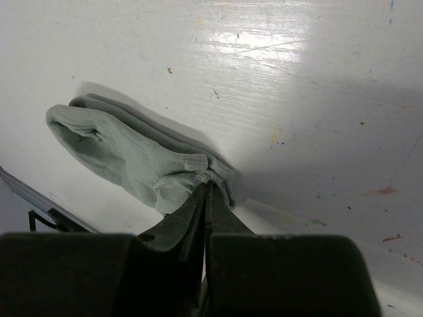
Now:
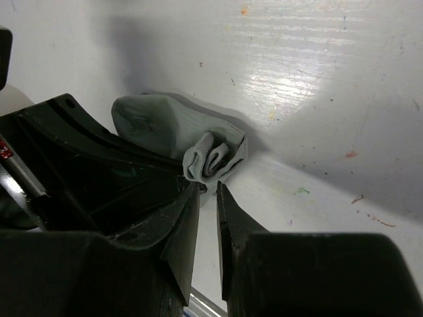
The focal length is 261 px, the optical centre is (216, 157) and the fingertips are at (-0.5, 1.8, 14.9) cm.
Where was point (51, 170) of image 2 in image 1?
out of view
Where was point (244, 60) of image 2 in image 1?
[229, 66]
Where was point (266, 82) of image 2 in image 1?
[264, 96]
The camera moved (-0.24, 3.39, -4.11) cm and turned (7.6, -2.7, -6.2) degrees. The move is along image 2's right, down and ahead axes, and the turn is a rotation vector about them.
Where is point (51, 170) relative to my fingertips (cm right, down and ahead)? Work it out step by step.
In image 1: out of view, so can't triangulate
Depth ≈ 16.0 cm
Right of the camera ≈ -10.3 cm
Down from the camera ≈ 0.8 cm
From the fingertips = (right, down, depth) − fingertips = (-10.3, 0.8, 16.0) − (-0.5, 1.8, 14.9) = (-9.8, -1.0, 1.1) cm
Between the fingers? no
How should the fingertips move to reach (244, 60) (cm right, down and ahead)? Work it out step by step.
In image 1: (229, 66)
Lens distortion: small
With the camera's turn undone = (229, 66) rotated by (-7.6, 2.7, 6.2) degrees = (248, 105)
Disparity in y = 105 − 60 = 45 px
Pixels from centre = 105 − 157 = -52 px
Depth = (focal length × move down − pixels from centre × move ahead) / disparity = (261 × 3.39 − (-52) × (-4.11)) / 45 = (884.79 − 213.72) / 45 = 671.07 / 45 = 14.9 cm
Right of the camera = (x − centre x) × depth / focal length = (244 − 216) × 14.9 / 261 = 1.6 cm
Down from the camera = (y − centre y) × depth / focal length = (60 − 157) × 14.9 / 261 = -5.5 cm
From the fingertips = (right, down, depth) − fingertips = (1.6, -5.5, 14.9) − (-0.5, 1.8, 14.9) = (2.1, -7.3, 0.0) cm
Between the fingers? no
